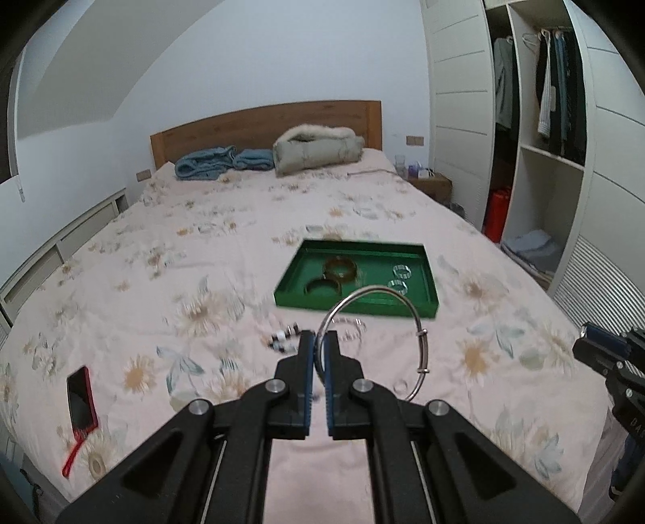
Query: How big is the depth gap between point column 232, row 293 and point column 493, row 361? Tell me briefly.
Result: The difference in camera distance, point column 232, row 293 minus point column 493, row 361, is 0.195 m.
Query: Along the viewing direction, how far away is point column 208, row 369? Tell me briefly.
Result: Measured from the camera, point column 208, row 369 is 0.342 m away.
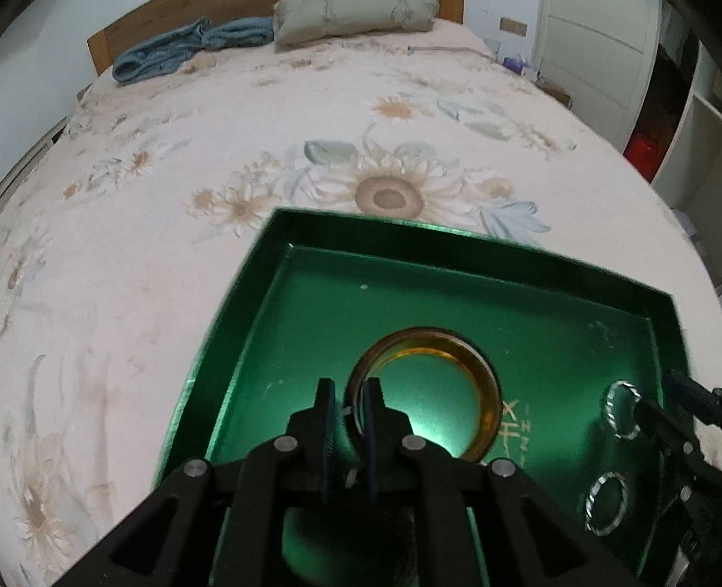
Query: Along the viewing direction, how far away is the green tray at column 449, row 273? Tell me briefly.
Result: Measured from the camera, the green tray at column 449, row 273 is 0.176 m away.
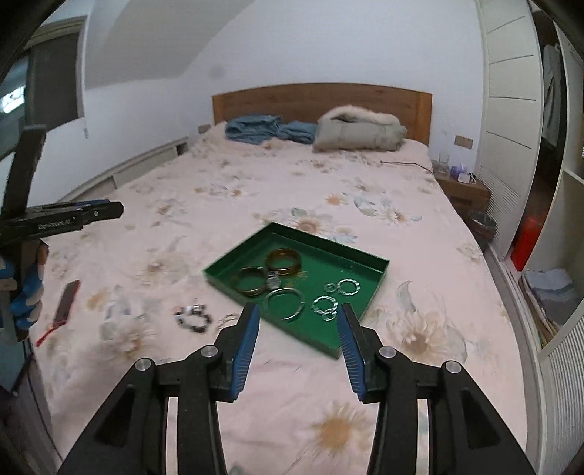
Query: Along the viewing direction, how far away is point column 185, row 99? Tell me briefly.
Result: Measured from the camera, point column 185, row 99 is 1.890 m away.
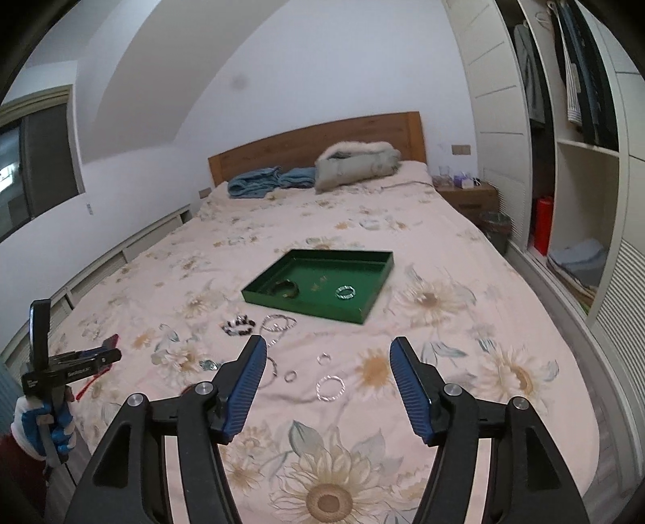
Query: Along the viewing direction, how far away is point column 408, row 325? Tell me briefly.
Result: Measured from the camera, point column 408, row 325 is 0.393 m away.
